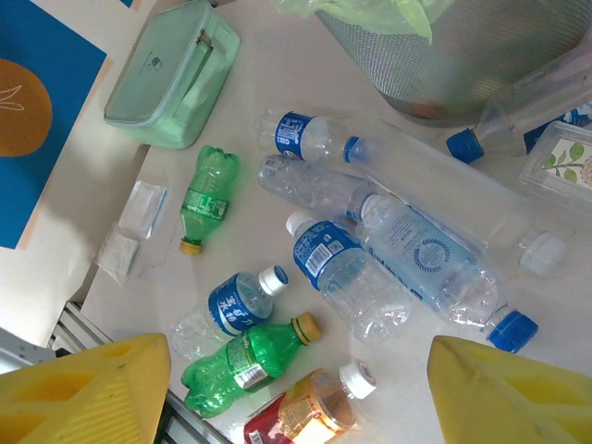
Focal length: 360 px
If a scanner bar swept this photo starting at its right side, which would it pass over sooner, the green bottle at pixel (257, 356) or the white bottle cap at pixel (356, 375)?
the white bottle cap
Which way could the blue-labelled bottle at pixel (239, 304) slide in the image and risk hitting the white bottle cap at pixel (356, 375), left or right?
right
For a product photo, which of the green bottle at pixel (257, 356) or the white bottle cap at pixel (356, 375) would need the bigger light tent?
the green bottle
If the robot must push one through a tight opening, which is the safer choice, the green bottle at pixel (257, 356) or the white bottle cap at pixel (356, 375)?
the white bottle cap
